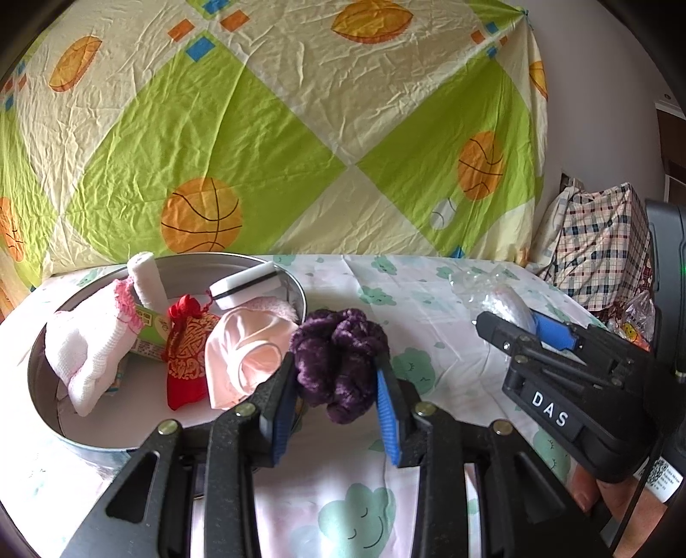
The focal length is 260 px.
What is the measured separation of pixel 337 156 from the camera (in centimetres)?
38.4

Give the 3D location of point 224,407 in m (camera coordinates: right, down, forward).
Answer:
(-0.071, 0.073, 0.145)

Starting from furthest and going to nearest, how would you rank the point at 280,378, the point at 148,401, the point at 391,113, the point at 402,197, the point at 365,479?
the point at 402,197 → the point at 391,113 → the point at 148,401 → the point at 365,479 → the point at 280,378

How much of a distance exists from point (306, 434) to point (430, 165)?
488mm

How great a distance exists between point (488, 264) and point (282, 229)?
18.31 inches

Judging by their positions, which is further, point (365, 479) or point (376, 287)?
point (376, 287)

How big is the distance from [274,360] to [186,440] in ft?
0.258

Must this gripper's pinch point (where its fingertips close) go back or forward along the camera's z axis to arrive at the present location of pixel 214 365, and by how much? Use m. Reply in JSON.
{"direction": "forward", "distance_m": 0.020}

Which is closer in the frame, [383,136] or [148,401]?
[148,401]

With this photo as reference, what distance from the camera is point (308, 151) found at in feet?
1.204

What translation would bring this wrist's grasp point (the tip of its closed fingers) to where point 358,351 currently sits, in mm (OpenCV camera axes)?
(10, -9, -17)

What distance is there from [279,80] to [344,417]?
1.402 feet

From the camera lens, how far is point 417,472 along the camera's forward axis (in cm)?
14.4

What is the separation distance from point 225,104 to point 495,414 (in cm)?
50.7

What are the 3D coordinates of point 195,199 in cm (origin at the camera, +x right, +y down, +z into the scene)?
(-22.4, -15.0, 35.8)

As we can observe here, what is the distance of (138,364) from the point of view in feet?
0.635

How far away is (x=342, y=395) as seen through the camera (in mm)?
98

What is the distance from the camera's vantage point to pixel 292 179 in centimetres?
38.8

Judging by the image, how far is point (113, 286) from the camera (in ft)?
0.499

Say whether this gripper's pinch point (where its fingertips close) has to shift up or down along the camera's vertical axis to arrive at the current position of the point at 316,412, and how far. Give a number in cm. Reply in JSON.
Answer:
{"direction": "down", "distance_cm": 5.8}

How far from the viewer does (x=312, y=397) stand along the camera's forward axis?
0.099 meters

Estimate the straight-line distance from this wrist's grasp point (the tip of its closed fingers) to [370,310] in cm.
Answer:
20.1

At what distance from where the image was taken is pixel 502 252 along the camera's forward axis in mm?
560

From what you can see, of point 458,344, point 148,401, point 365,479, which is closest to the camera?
point 365,479

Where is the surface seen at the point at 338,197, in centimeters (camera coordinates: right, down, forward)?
(0.5, -16.7, 43.6)

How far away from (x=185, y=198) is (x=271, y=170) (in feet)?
0.480

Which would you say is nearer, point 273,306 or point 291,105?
point 273,306
